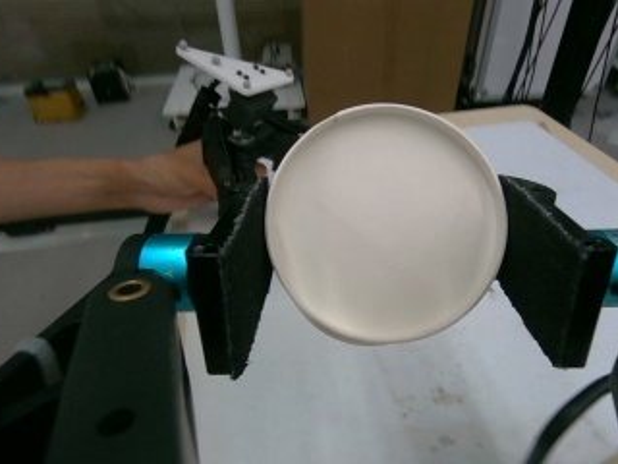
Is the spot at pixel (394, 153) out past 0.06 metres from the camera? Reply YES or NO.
YES
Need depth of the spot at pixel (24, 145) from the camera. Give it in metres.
Around 1.963 metres
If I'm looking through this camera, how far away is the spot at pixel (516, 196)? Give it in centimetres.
Around 9.3 centimetres
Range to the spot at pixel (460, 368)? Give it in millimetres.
Around 301 millimetres
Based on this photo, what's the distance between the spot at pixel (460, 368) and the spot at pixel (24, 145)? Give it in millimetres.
Around 2199 millimetres
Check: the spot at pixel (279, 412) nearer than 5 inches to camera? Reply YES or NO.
NO
